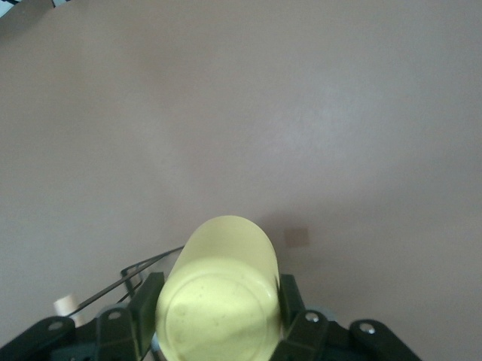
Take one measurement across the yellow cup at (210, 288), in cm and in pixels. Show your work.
Real size ≈ 5.4 cm
Opposite edges: (163, 288), (277, 288)
Size in the image = 277 − 163 = 114 px
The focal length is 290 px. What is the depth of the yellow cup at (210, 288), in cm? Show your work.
Distance = focal length × real size ÷ size in the image = 290 × 5.4 ÷ 114 = 13.7 cm
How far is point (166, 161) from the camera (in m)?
0.393
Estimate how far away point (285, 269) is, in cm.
36.7
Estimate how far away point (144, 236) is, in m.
0.404
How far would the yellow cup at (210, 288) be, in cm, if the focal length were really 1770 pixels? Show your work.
Distance = focal length × real size ÷ size in the image = 1770 × 5.4 ÷ 114 = 83.8 cm
